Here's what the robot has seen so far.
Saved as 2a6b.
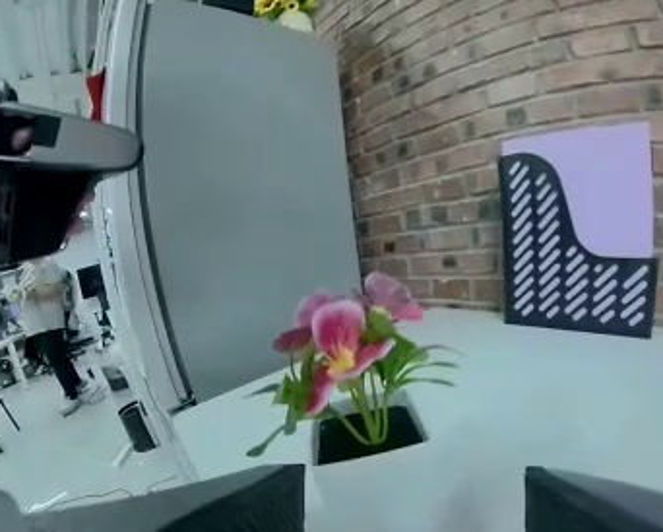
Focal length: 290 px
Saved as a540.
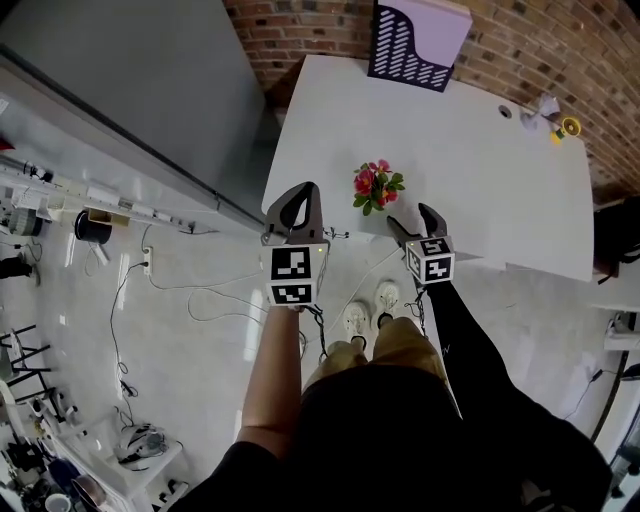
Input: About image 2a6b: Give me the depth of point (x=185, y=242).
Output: Looking through the camera, point (x=185, y=242) is about 0.565 meters away.
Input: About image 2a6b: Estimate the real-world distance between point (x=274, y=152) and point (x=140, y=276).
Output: The straight-line distance between point (x=274, y=152) and point (x=140, y=276) is 0.381 meters.
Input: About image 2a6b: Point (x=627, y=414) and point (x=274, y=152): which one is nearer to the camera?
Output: In the comparison between point (x=627, y=414) and point (x=274, y=152), the closer to the camera is point (x=627, y=414).
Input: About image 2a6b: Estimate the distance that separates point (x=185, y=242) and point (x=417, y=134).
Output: The real-world distance between point (x=185, y=242) and point (x=417, y=134) is approximately 0.570 meters.
